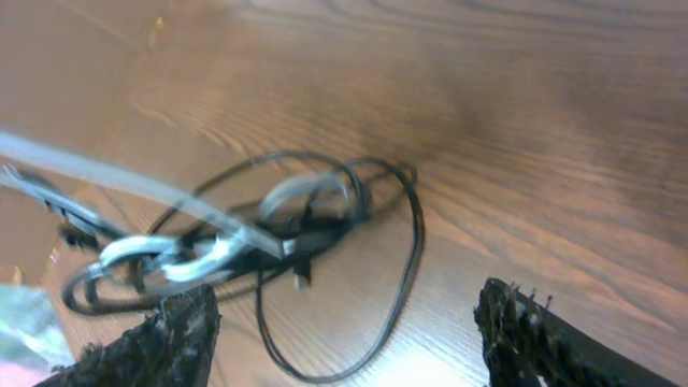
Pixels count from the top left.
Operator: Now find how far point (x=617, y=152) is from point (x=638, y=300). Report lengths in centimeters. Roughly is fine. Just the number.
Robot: 10
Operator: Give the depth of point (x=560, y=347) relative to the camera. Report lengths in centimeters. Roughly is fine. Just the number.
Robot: 6
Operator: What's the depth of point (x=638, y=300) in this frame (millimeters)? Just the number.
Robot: 218
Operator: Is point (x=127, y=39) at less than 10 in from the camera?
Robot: Nope.
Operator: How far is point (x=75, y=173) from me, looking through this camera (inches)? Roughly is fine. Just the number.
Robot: 31
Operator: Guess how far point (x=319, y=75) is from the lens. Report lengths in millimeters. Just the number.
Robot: 444
